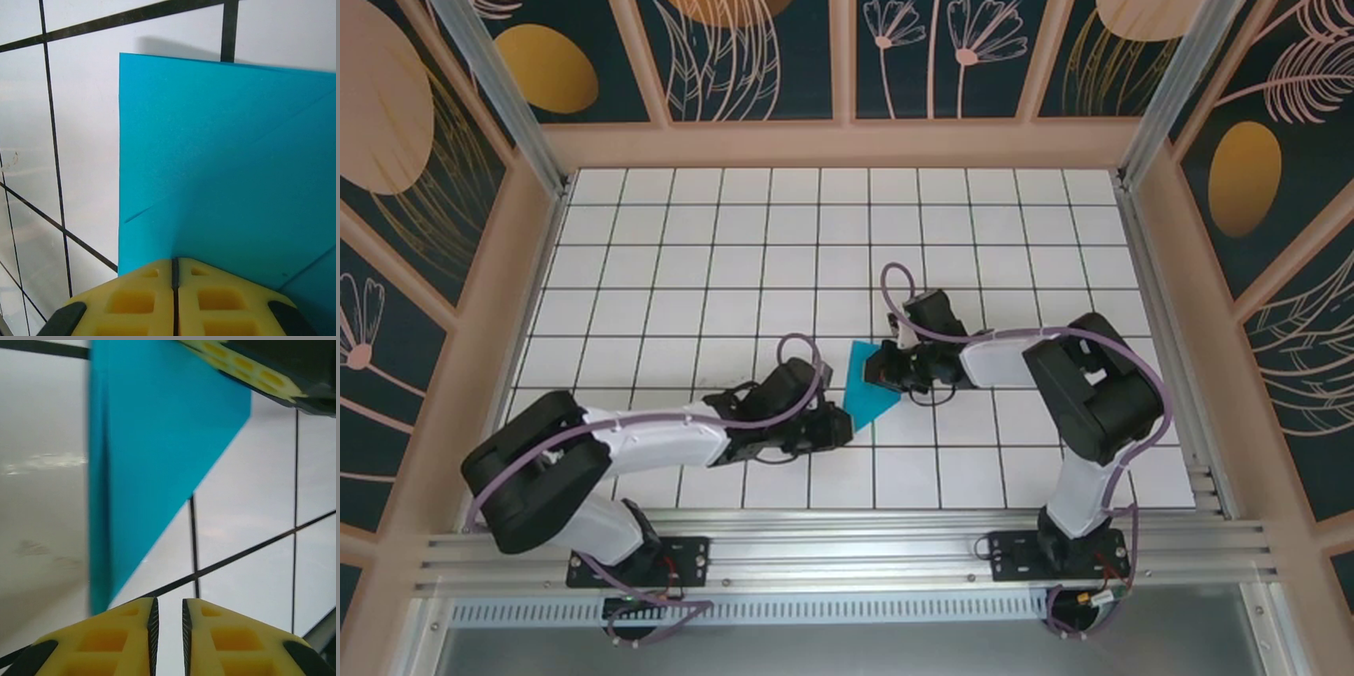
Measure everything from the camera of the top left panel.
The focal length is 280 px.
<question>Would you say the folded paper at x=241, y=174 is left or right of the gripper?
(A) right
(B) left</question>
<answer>(A)</answer>
